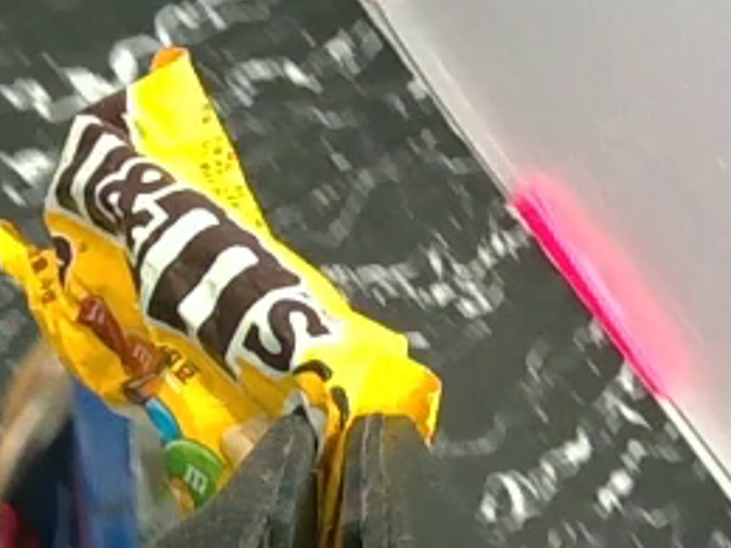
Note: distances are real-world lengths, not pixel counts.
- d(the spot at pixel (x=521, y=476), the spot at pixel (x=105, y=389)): 0.48 metres.
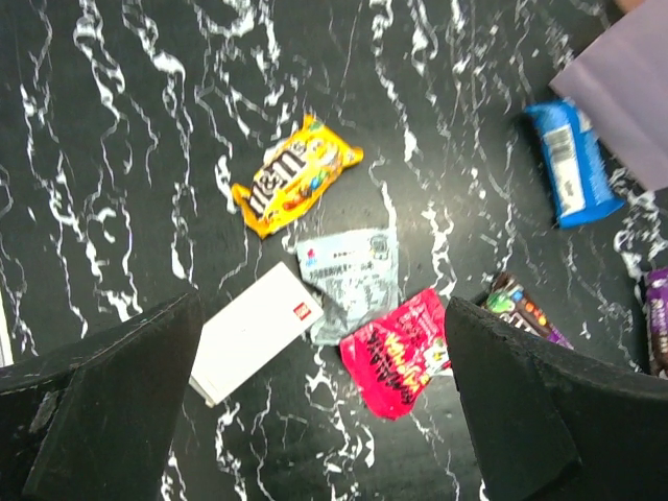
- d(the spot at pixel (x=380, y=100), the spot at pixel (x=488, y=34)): 0.14 metres.
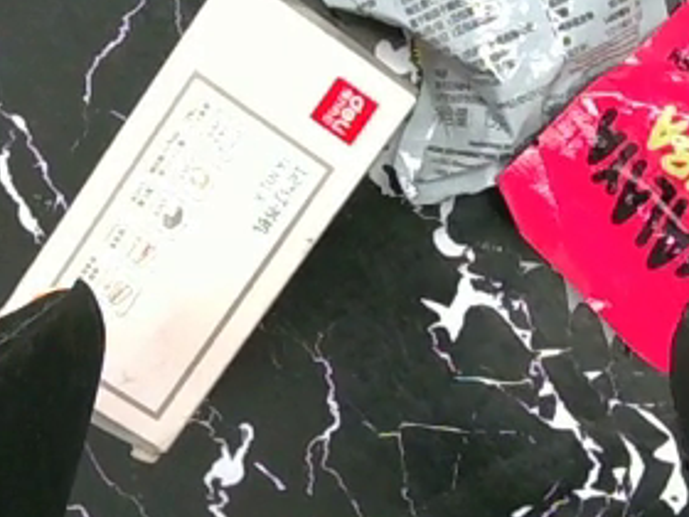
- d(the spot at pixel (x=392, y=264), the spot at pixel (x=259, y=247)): 0.05 metres.
